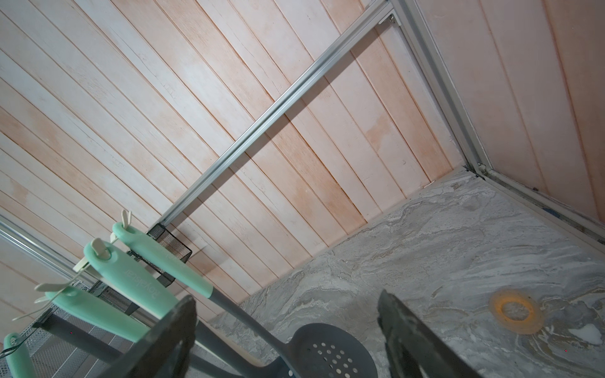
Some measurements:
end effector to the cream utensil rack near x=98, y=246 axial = 7 cm
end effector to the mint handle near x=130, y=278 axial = 6 cm
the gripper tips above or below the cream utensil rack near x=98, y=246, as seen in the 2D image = below
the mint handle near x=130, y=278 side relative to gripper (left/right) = left
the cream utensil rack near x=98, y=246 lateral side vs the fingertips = left
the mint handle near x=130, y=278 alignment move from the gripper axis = 14 cm to the left and 6 cm down
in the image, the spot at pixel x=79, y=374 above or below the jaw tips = below
